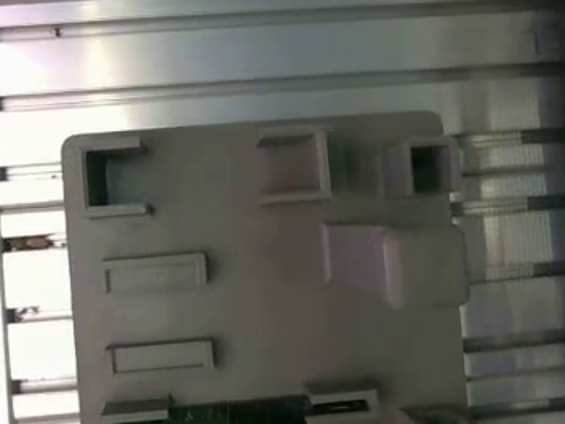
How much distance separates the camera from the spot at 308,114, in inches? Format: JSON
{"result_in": 14.5}

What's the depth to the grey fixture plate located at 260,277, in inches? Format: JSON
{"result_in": 14.0}

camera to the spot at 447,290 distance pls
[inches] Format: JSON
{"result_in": 8.9}

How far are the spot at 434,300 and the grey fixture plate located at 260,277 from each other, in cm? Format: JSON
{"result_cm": 14.4}

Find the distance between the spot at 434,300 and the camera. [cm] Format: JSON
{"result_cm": 22.7}

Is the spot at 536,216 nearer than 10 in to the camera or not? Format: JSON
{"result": false}

